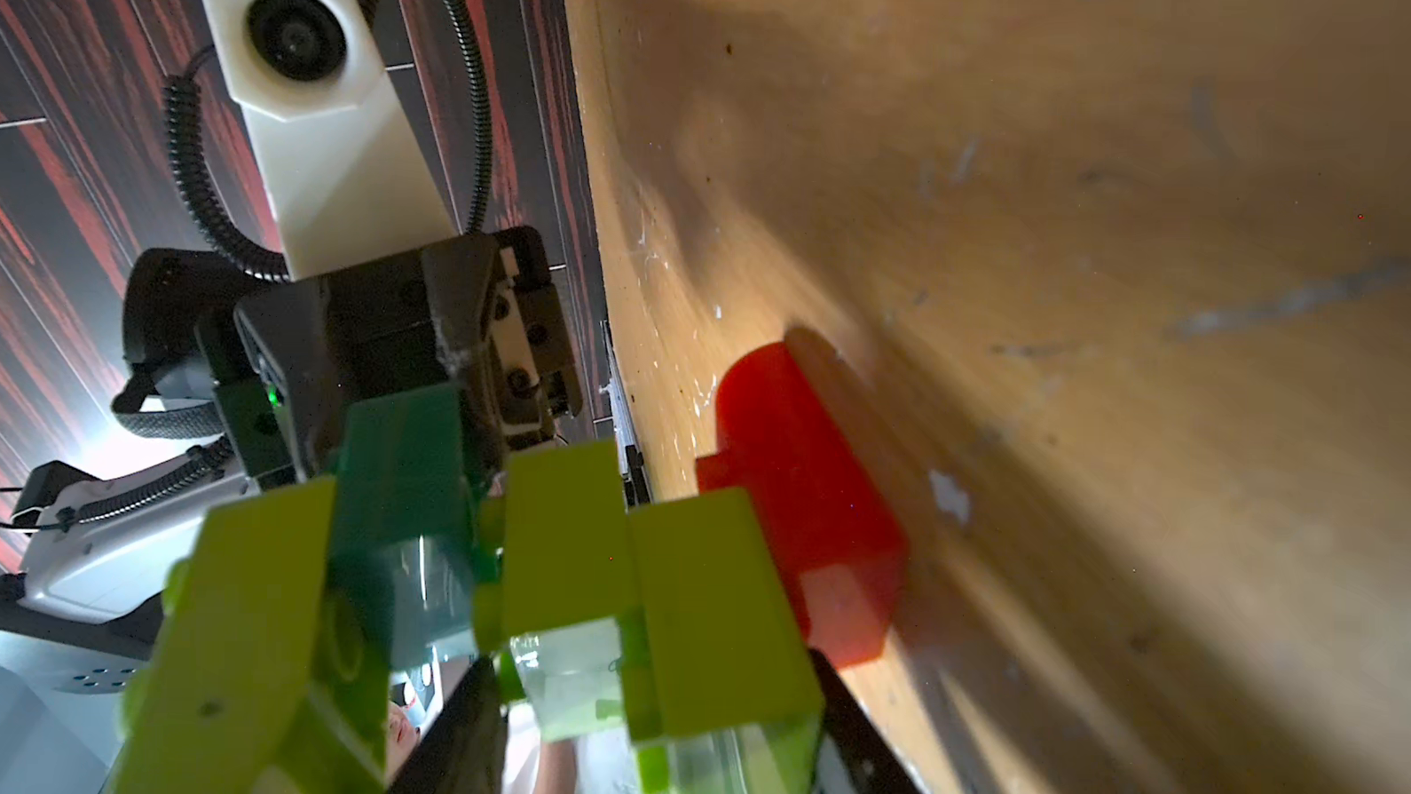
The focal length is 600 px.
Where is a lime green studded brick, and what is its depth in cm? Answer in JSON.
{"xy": [737, 699], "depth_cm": 7.0}
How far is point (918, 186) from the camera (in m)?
0.063
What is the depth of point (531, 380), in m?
0.171
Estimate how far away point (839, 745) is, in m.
0.074
